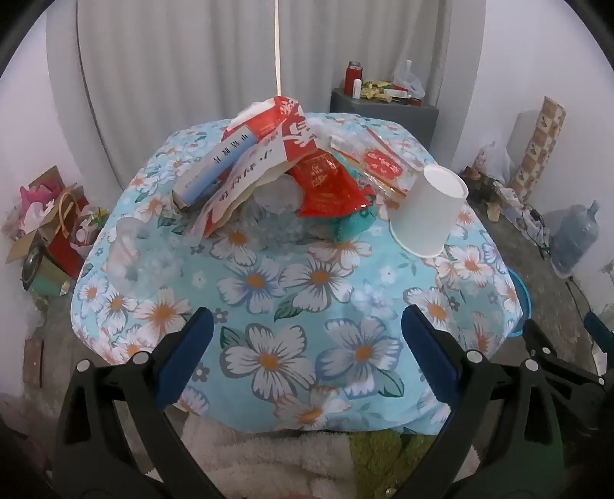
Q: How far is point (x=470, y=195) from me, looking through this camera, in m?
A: 1.102 meters
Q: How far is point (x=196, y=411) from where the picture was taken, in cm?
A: 14.1 centimeters
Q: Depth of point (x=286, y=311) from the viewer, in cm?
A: 20.2 centimeters
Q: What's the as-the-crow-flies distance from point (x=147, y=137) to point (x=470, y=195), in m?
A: 1.861 meters
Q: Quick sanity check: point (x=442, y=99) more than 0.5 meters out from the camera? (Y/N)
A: Y
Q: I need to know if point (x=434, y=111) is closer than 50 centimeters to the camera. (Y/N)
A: N
